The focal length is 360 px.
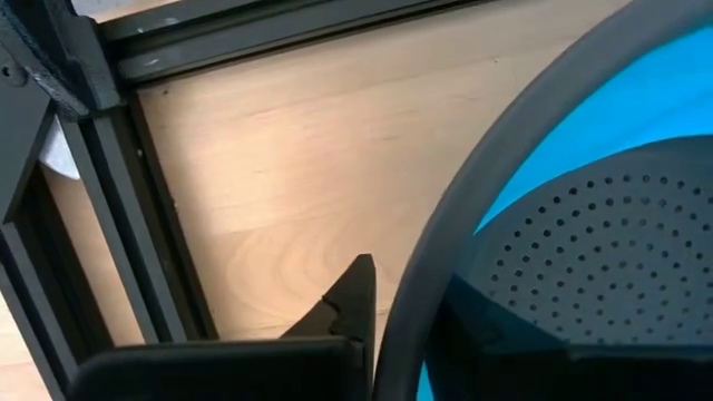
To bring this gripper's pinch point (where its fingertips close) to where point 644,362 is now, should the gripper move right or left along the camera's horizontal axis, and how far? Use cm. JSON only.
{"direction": "right", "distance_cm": 1.8}

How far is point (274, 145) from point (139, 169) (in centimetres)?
5.6

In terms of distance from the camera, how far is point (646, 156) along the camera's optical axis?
126 millimetres

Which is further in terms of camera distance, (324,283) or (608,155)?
(324,283)

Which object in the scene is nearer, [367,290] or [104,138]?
[367,290]

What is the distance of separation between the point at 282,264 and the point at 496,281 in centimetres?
8.9

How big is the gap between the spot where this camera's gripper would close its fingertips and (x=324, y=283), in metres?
0.059

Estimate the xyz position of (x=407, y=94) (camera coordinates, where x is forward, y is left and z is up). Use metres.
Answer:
(0.141, -0.019, 0.043)

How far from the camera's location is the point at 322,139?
0.147 meters

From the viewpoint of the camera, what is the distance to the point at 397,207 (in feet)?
0.491

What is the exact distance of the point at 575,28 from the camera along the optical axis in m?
0.130

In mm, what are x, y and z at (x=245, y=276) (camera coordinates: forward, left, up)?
(164, 52, -33)

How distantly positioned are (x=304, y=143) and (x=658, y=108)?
0.398 ft

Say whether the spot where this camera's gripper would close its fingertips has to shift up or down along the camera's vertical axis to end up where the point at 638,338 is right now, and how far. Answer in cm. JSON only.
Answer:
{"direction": "down", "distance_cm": 3.5}

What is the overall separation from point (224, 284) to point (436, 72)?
0.130 metres

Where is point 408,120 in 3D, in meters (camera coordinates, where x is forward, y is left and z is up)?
(0.143, -0.019, 0.033)

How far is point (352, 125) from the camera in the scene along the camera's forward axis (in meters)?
0.145

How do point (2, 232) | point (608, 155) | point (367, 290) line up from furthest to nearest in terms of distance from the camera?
point (2, 232) > point (608, 155) > point (367, 290)

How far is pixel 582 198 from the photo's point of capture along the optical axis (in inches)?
5.10

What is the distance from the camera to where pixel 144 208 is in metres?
0.145

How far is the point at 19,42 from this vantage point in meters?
0.111

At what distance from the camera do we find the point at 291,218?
156 mm

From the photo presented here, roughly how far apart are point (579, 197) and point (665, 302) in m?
0.061

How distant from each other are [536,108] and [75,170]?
0.164 m

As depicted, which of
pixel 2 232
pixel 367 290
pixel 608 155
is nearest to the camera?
pixel 367 290

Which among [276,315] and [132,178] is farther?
[276,315]

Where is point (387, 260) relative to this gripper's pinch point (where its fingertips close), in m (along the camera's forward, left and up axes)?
(0.046, -0.002, -0.005)
